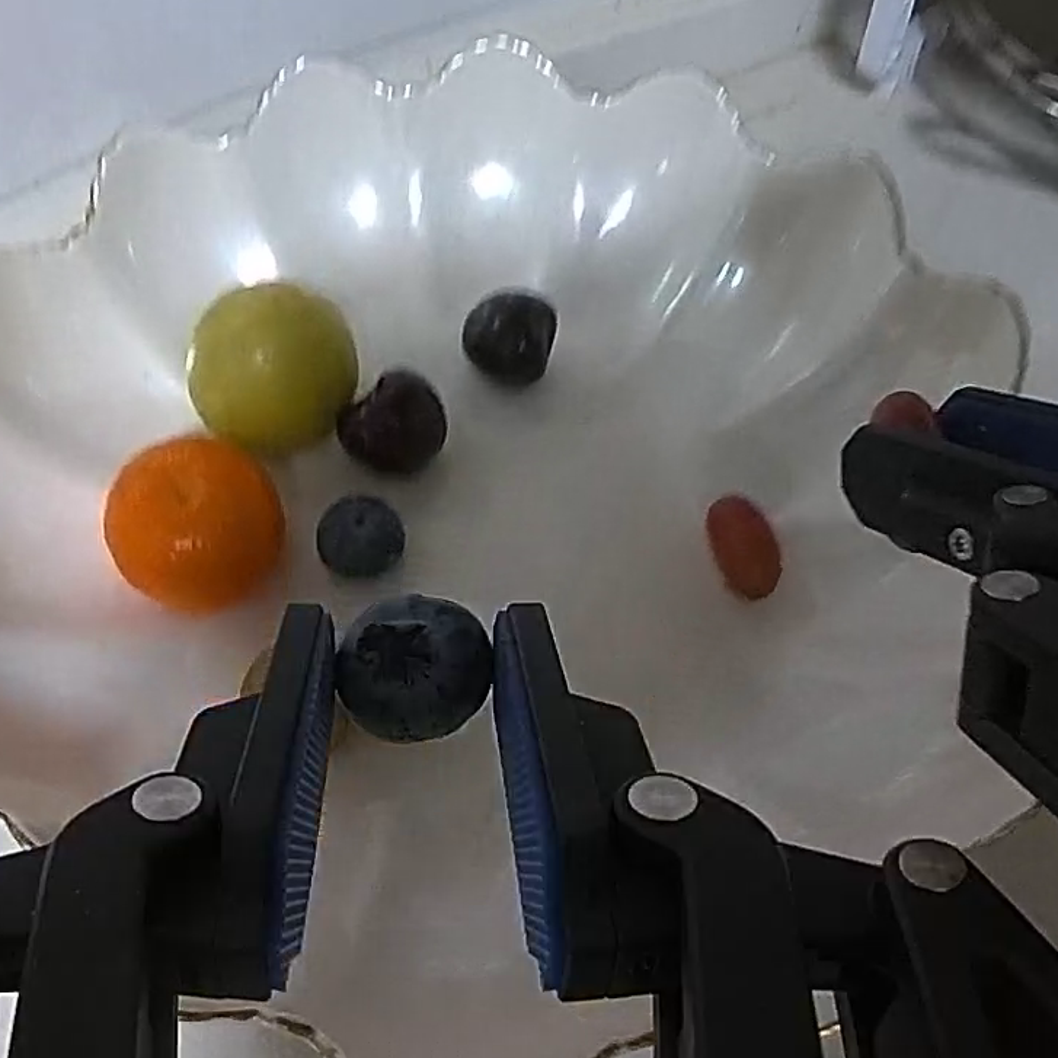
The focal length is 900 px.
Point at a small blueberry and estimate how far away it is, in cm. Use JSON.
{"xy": [361, 537], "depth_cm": 22.6}
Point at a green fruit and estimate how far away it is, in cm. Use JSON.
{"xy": [274, 366], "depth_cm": 23.5}
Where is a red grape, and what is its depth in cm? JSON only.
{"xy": [744, 547], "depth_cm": 21.9}
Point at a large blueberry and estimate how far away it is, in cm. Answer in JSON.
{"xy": [416, 671], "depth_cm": 11.7}
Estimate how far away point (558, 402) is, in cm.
26.7
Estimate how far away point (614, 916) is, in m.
0.068
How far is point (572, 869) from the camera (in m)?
0.072
